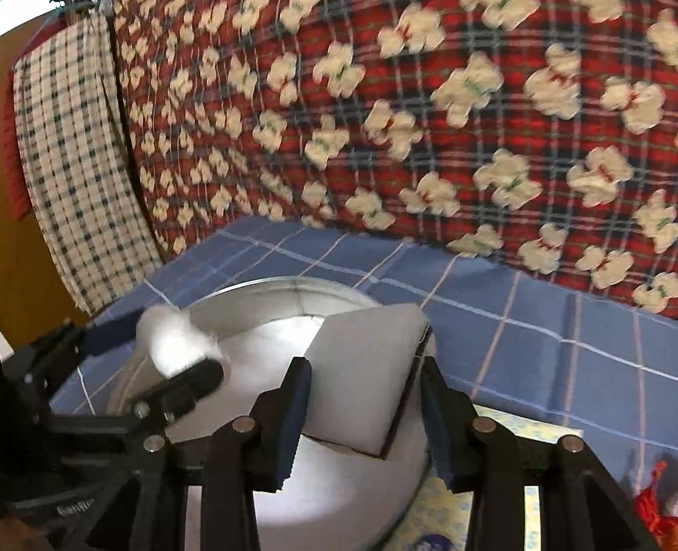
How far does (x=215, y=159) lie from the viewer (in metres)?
0.611

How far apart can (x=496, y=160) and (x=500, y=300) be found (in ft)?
0.512

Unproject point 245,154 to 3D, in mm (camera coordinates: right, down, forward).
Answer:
(-170, -216, 506)

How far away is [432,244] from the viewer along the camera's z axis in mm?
410

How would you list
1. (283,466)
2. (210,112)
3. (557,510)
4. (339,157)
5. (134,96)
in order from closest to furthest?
(557,510) < (283,466) < (339,157) < (210,112) < (134,96)

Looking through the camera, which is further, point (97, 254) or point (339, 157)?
point (97, 254)

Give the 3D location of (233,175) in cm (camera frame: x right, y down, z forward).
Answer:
(-22.4, -21.1, 60.2)

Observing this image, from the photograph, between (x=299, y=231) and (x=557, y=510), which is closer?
(x=557, y=510)

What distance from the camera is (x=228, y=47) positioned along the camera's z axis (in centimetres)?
37.4

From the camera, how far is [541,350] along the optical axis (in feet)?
0.816

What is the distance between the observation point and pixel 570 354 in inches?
9.24

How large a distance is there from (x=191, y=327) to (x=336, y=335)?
0.088m

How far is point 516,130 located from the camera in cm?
25.2

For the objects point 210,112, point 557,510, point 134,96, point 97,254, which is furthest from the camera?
point 97,254

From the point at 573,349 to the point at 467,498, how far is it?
211mm

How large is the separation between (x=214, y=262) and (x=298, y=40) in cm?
36.2

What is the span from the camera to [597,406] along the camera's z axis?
0.181 m

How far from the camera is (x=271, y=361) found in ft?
0.942

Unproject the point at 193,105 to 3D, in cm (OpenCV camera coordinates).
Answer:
(-29.0, -33.3, 49.3)

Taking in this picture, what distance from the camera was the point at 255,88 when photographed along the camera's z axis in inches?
15.63

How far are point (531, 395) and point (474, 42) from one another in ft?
1.099

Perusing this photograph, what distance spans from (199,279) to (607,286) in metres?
0.580

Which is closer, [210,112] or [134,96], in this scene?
[210,112]
